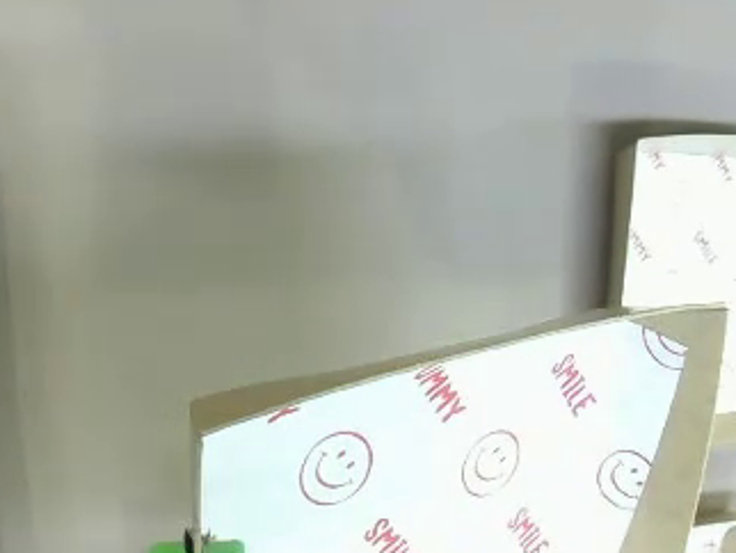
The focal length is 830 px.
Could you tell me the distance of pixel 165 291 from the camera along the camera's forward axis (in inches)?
13.41

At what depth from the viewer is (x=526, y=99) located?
14.37 inches

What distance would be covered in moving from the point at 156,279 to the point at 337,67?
0.12 metres

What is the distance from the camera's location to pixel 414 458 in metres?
0.17

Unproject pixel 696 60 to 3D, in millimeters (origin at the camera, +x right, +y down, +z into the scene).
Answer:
(166, -107, 385)

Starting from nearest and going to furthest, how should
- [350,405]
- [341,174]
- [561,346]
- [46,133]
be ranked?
[350,405]
[561,346]
[46,133]
[341,174]

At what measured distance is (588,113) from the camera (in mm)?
374

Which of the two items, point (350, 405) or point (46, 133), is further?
point (46, 133)

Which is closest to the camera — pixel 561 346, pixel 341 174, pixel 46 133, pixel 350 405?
pixel 350 405

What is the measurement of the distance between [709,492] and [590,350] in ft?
1.05

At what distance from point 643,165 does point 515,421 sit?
0.814ft

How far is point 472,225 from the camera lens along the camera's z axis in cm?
37.0

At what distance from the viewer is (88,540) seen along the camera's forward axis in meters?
0.35

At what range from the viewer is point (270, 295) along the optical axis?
35.3cm

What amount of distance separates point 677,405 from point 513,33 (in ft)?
0.71

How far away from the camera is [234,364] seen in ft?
1.17

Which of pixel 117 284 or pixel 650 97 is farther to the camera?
pixel 650 97

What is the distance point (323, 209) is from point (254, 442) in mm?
210

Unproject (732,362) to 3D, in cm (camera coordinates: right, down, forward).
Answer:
(20.2, 4.3, 42.7)

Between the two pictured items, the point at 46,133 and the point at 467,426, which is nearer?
the point at 467,426

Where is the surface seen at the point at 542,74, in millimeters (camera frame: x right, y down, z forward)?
(81, -91, 365)

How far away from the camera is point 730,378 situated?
42.8 centimetres

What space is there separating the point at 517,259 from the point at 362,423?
9.21 inches
